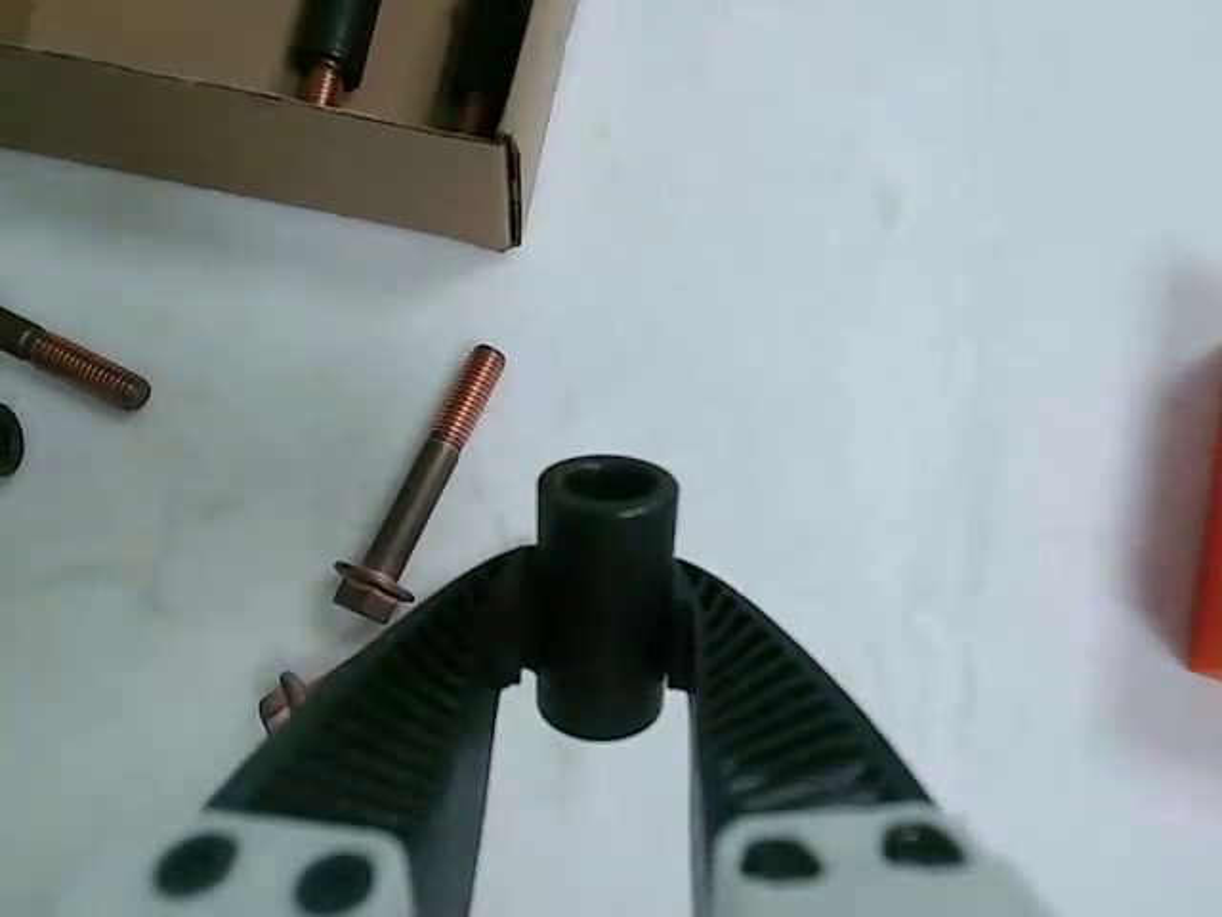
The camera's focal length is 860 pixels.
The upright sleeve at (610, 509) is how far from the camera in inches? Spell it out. Five inches.
